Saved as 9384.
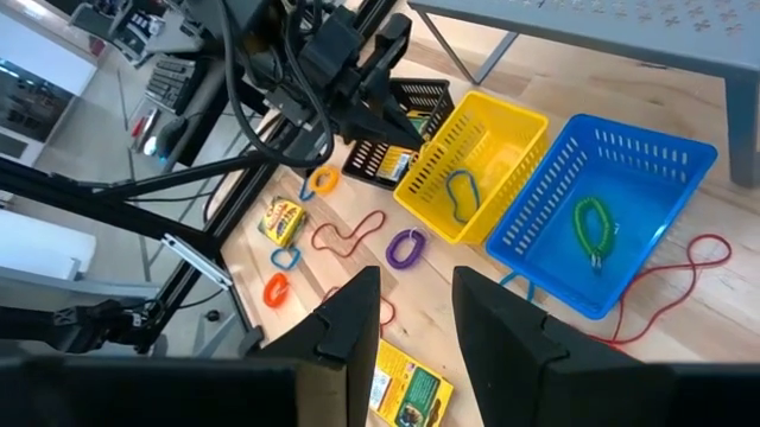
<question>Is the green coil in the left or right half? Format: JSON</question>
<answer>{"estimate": "right"}</answer>
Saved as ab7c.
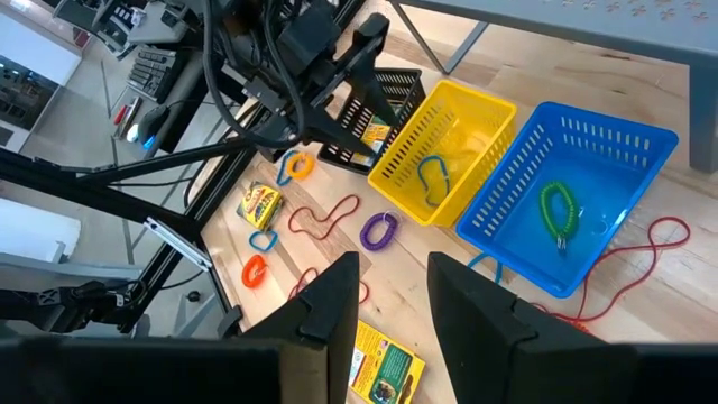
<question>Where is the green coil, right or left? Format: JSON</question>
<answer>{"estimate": "right"}</answer>
